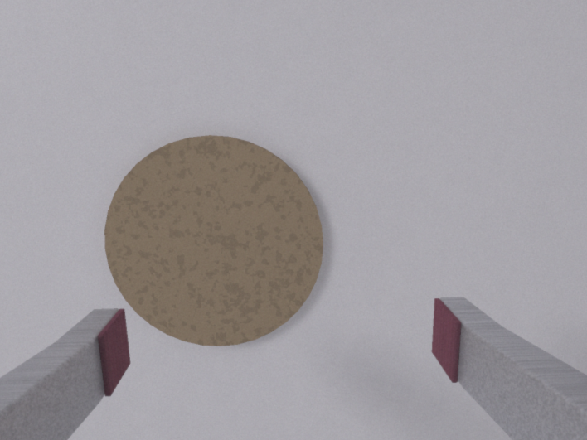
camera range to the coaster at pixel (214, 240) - 20 cm
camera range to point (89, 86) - 19 cm
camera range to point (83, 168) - 19 cm
